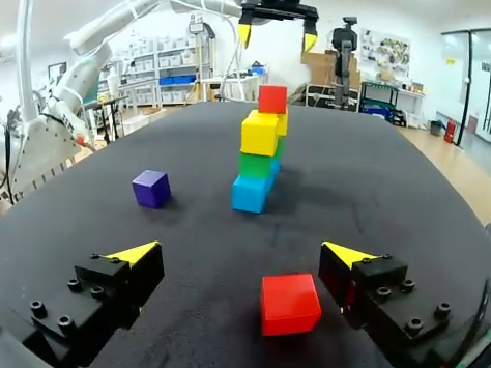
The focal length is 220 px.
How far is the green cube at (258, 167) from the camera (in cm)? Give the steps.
Physical size ~ 3.0 cm
Edge pixels: (241, 164), (270, 169)
Apparent size = sqrt((270 - 241)**2 + (169 - 164)**2) = 29 px
Depth = focal length * physical size / apparent size = 220 * 3.0 / 29 = 22.8 cm
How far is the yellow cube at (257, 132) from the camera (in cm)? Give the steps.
Physical size ~ 3.3 cm
Edge pixels: (241, 131), (277, 134)
Apparent size = sqrt((277 - 241)**2 + (134 - 131)**2) = 36 px
Depth = focal length * physical size / apparent size = 220 * 3.3 / 36 = 20.2 cm
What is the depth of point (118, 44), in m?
4.21
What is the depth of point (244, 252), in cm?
17.2
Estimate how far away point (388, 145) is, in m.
0.40
